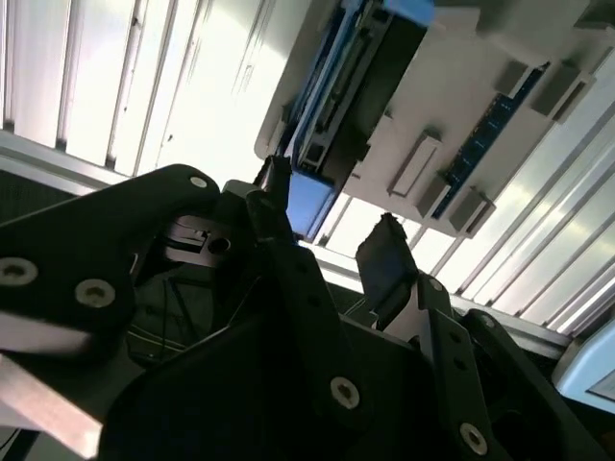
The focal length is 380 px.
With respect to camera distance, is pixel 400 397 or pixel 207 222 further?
pixel 207 222

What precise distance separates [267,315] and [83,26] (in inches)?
11.24

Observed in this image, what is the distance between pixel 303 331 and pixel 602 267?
17.16 inches

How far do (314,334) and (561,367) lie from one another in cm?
48.2

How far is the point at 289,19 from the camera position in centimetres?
26.6

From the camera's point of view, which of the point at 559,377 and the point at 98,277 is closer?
the point at 98,277

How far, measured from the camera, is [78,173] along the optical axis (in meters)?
0.323

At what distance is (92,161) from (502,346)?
327mm

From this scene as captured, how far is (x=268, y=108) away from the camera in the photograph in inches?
11.67

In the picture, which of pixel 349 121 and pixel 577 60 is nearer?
pixel 349 121

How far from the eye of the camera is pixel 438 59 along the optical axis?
0.272m

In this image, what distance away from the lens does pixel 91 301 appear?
0.061 m

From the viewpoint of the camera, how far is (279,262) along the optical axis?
8.6 centimetres

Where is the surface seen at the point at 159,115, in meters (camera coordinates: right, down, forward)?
(-0.116, -0.089, 0.300)

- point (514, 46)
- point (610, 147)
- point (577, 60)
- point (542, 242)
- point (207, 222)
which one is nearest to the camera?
point (207, 222)

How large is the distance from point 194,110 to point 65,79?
9.6 centimetres

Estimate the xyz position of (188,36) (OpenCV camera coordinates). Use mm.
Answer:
(-84, -138, 271)

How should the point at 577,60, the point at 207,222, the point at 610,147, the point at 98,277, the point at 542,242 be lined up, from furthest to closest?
the point at 542,242 > the point at 610,147 > the point at 577,60 > the point at 207,222 > the point at 98,277

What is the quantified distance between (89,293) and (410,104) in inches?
10.81

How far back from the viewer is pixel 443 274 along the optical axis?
1.265 feet

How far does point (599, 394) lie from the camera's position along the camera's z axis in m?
0.439

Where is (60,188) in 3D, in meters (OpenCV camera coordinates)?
(-0.213, -0.035, 0.328)

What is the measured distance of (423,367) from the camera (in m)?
0.087
